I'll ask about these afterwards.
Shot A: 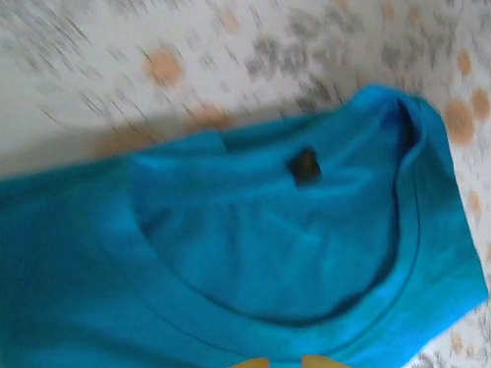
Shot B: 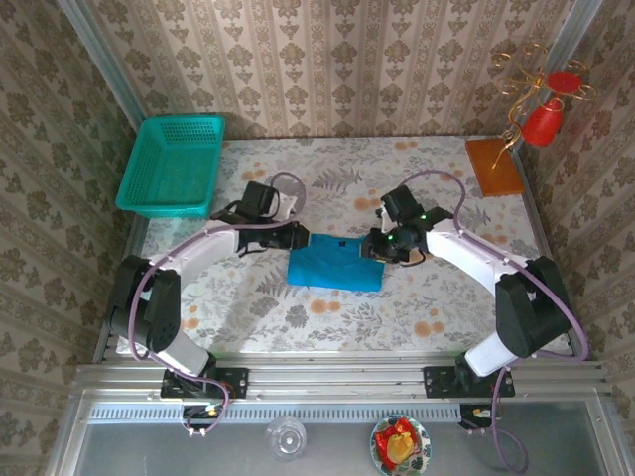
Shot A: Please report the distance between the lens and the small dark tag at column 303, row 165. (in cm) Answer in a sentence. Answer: Judging by eye, the small dark tag at column 303, row 165 is 18.1 cm from the camera.
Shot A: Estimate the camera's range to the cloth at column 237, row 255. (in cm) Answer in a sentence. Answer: The z-distance from the camera to the cloth at column 237, row 255 is 16.6 cm.
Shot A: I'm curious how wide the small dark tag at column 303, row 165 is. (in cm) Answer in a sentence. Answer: The breadth of the small dark tag at column 303, row 165 is about 1.4 cm.
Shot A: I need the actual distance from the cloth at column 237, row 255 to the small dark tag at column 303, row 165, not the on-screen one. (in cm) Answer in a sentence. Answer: A straight line from the cloth at column 237, row 255 to the small dark tag at column 303, row 165 would be 5.3 cm long.
